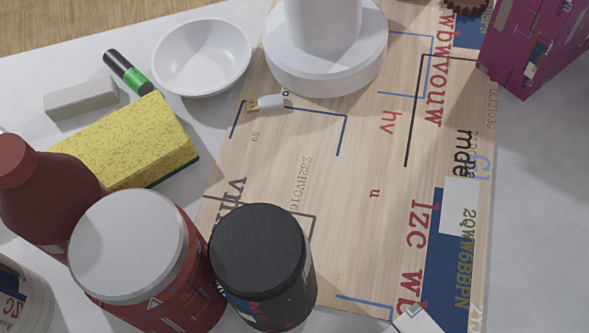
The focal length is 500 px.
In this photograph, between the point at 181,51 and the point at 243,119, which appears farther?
the point at 181,51

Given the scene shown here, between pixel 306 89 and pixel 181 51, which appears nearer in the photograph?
pixel 306 89

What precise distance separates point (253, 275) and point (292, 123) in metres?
0.202

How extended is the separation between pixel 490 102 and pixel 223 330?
1.003 feet

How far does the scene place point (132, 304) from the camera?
0.283m

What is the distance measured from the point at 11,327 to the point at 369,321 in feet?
0.845

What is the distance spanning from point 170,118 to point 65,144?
95 mm

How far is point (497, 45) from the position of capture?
1.431ft

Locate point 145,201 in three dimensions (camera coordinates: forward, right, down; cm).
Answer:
(30.0, -8.9, 2.1)

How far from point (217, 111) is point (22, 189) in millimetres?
219

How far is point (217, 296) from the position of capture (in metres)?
0.356

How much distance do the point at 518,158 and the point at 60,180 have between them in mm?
357

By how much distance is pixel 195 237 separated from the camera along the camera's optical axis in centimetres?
30.6

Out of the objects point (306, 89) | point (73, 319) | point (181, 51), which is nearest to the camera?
point (73, 319)

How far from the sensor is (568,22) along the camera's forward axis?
37.6cm

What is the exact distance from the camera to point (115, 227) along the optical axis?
29.3cm

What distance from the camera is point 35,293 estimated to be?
1.248 ft

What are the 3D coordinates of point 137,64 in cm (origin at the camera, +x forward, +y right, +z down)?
(52.3, -16.4, -10.7)

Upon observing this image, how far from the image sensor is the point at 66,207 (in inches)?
12.21

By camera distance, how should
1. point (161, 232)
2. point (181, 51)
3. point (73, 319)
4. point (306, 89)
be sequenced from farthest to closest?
1. point (181, 51)
2. point (306, 89)
3. point (73, 319)
4. point (161, 232)

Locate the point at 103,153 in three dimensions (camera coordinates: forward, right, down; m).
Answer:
(0.433, -0.165, -0.011)

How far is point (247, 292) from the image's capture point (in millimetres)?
288
